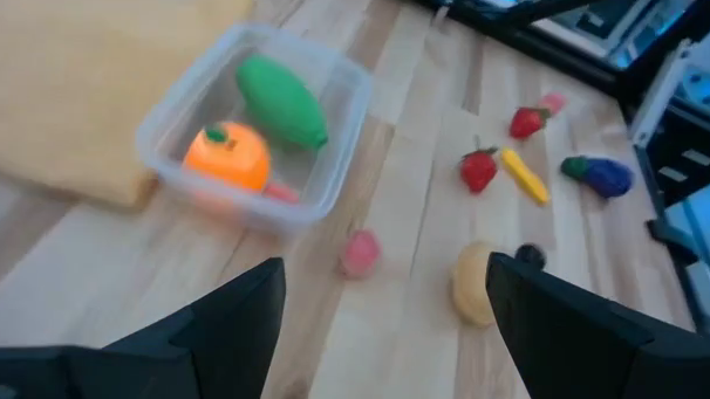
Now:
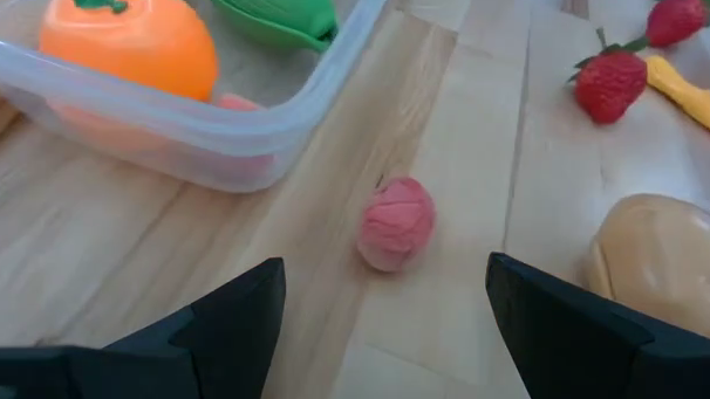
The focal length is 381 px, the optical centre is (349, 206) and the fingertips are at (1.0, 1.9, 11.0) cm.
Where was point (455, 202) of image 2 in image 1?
[389, 239]
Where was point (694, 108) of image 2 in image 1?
[526, 185]
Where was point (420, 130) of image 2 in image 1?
[371, 196]
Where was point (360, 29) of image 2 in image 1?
[350, 149]
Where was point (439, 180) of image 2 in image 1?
[381, 227]
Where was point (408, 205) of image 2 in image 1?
[367, 244]
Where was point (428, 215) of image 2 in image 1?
[376, 248]
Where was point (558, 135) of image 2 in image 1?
[449, 200]
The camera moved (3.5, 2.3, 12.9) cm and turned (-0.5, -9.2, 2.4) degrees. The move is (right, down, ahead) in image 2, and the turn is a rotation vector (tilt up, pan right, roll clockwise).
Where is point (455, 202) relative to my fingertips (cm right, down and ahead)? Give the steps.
Match in image 1: (389, 239)
Lens distortion: small
Corrected for the turn = (389, 239) rotated by (0.5, 9.2, -2.4) degrees = (454, 234)
Parallax in y = 234 - 202 = 32 px
Pixels from centre = 234 - 206 = 28 px
Depth = (focal length * move down - pixels from centre * move ahead) / parallax = (381 * 2.3 - 28 * 12.9) / 32 = (876.3 - 361.2) / 32 = 515.1 / 32 = 16.1 cm
Right of the camera = (x - centre x) * depth / focal length = (455 - 349) * 16.1 / 381 = 4.5 cm
Down from the camera = (y - centre y) * depth / focal length = (202 - 206) * 16.1 / 381 = -0.2 cm
From the fingertips = (right, down, depth) - fingertips = (4.5, -0.2, 16.1) - (1.0, 1.9, 11.0) = (3.5, -2.1, 5.1) cm
Between the fingers? no
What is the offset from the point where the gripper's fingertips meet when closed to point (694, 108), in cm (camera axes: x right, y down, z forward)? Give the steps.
Match in image 1: (526, 185)
Lens distortion: small
Corrected for the turn = (526, 185) rotated by (0.5, 9.2, -2.4) degrees = (606, 170)
Parallax in x = 606 - 694 = -88 px
Pixels from centre = 606 - 349 = 257 px
Depth = (focal length * move right - pixels from centre * move ahead) / parallax = (381 * 3.5 - 257 * 12.9) / (-88) = (1333.5 - 3315.3) / (-88) = -1981.8 / (-88) = 22.5 cm
Right of the camera ≈ 20.6 cm
Down from the camera ≈ -5.9 cm
From the fingertips = (right, down, depth) - fingertips = (20.6, -5.9, 22.5) - (1.0, 1.9, 11.0) = (19.6, -7.8, 11.5) cm
Between the fingers? no
